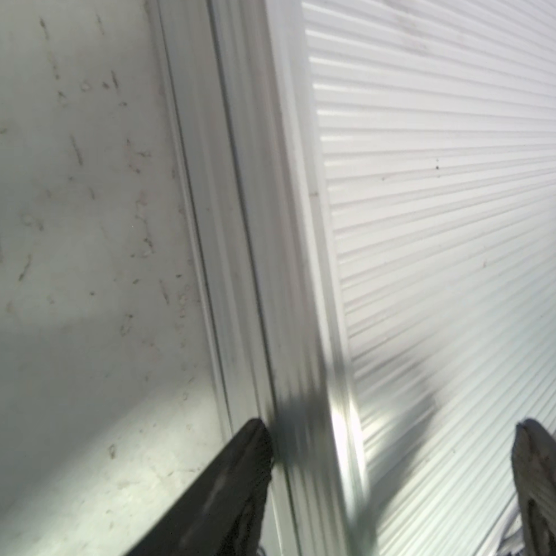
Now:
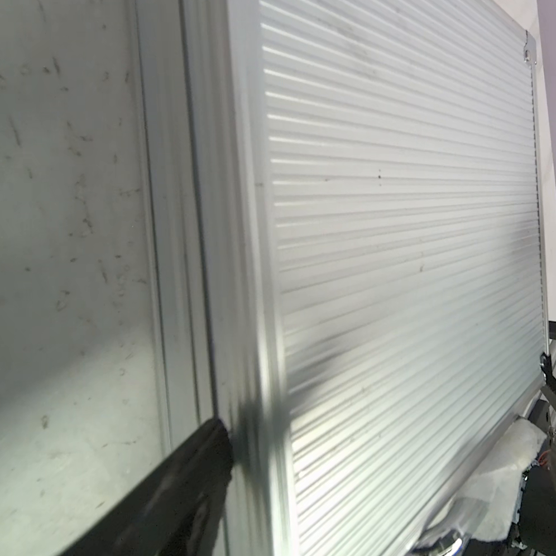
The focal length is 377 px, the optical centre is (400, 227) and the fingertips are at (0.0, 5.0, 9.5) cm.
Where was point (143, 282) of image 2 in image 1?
[198, 302]
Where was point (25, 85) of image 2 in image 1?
[86, 102]
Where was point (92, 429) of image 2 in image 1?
[158, 456]
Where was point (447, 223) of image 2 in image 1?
[506, 210]
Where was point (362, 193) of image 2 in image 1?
[419, 190]
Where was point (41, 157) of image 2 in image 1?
[102, 176]
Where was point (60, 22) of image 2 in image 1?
[118, 34]
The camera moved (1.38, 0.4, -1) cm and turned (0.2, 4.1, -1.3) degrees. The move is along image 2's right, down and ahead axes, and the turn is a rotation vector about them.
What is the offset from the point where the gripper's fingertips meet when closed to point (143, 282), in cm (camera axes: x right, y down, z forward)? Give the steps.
Same point in image 1: (198, 302)
Lens distortion: small
With the camera's turn undone = (198, 302) rotated by (-0.2, -4.1, 1.3) degrees = (160, 301)
Shift in y = 301 - 282 = 19 px
Pixels from centre = 301 - 227 = 74 px
Depth = (focal length * move down - pixels from centre * move ahead) / shift = (377 * 0.4 - 74 * (-1)) / 19 = (150.8 - (-74)) / 19 = 224.8 / 19 = 11.8 cm
Right of the camera = (x - centre x) * depth / focal length = (143 - 400) * 11.8 / 377 = -8.0 cm
Down from the camera = (y - centre y) * depth / focal length = (282 - 227) * 11.8 / 377 = 1.7 cm
Offset = (right, down, depth) - fingertips = (-8.0, 1.7, 11.8) - (0.0, 5.0, 9.5) = (-8.0, -3.3, 2.3) cm
Is that point where the fingertips would close? no
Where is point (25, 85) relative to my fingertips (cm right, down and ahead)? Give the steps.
Same point in image 1: (86, 102)
Lens distortion: small
With the camera's turn undone = (86, 102) rotated by (-0.2, -4.1, 1.3) degrees = (41, 87)
Shift in x = 41 - 25 = 16 px
Pixels from centre = 41 - 400 = -359 px
Depth = (focal length * move right - pixels from centre * move ahead) / shift = (377 * 1.38 - (-359) * (-1)) / 16 = (520.26 - 359) / 16 = 161.26 / 16 = 10.1 cm
Right of the camera: about -10.1 cm
Down from the camera: about -3.6 cm
Offset = (right, down, depth) - fingertips = (-10.1, -3.6, 10.1) - (0.0, 5.0, 9.5) = (-10.1, -8.6, 0.6) cm
Is that point where the fingertips would close? no
